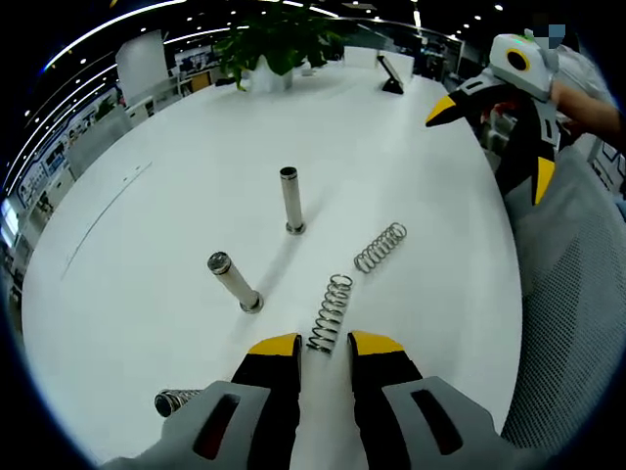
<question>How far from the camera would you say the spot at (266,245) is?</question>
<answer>Roughly 16.8 cm</answer>
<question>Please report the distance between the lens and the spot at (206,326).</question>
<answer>Roughly 12.4 cm</answer>
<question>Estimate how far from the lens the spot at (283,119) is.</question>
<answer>Roughly 33.4 cm</answer>
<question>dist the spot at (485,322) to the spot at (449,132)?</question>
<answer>Roughly 40.4 cm</answer>
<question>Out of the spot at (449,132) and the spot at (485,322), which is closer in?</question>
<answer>The spot at (485,322)</answer>
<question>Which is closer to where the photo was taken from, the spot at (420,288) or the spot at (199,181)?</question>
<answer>The spot at (420,288)</answer>
